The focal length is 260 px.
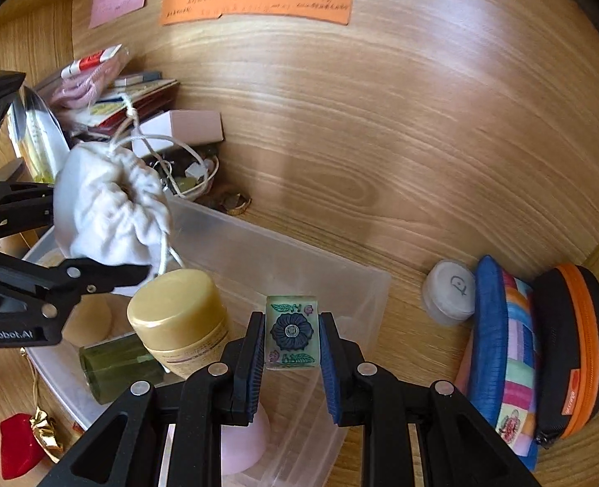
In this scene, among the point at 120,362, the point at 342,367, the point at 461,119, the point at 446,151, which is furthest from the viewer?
the point at 446,151

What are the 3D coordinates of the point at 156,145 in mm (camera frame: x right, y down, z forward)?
(-131, -92, 198)

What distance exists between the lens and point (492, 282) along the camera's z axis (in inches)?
7.15

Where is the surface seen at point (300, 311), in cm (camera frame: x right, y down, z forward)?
(0.1, 3.4, 12.4)

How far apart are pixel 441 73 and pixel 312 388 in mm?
255

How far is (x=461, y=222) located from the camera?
20.8 cm

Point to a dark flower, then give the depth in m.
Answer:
[292,326], 0.120 m

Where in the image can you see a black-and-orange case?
[574,348]

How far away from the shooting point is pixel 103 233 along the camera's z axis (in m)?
0.087

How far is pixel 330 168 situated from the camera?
0.768ft

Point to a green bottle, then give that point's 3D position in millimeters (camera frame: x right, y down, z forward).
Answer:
(119, 368), at (-111, 76, 115)

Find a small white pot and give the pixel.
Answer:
(451,294)

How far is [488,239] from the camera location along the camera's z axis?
20.2 cm

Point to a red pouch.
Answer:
(19, 443)

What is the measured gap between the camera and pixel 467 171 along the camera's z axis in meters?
0.178

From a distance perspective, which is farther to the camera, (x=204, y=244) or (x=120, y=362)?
(x=204, y=244)

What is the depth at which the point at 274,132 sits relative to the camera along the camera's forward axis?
9.11 inches

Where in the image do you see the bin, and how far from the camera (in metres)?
(293, 252), 0.163 metres

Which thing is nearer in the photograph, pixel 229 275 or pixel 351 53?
pixel 351 53

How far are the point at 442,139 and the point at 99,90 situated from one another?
330mm

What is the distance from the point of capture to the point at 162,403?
0.058 meters

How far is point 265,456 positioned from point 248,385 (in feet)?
0.372

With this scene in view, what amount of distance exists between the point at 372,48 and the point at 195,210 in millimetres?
183
